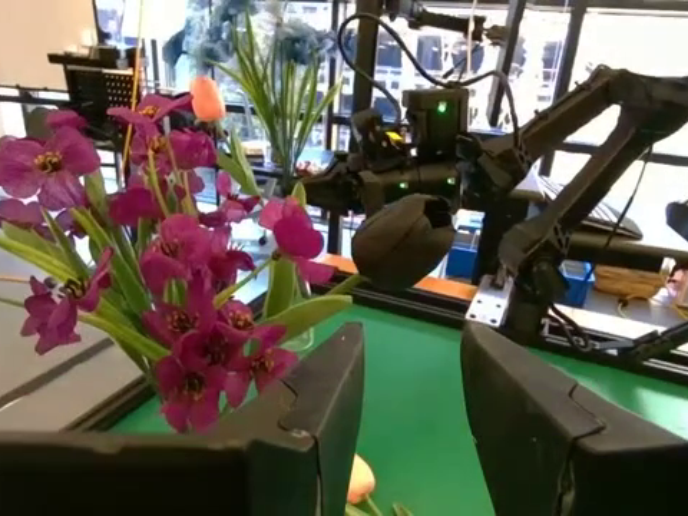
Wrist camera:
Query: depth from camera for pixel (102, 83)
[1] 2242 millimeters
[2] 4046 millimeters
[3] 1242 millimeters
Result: 1
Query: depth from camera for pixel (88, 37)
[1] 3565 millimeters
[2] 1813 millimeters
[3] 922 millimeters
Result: 1
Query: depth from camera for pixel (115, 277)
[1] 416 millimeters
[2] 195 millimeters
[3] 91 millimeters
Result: 2
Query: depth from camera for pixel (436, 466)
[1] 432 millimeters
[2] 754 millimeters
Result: 1
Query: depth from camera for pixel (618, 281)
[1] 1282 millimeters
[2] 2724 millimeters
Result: 2
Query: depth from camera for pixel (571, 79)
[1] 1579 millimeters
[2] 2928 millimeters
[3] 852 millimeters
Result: 2
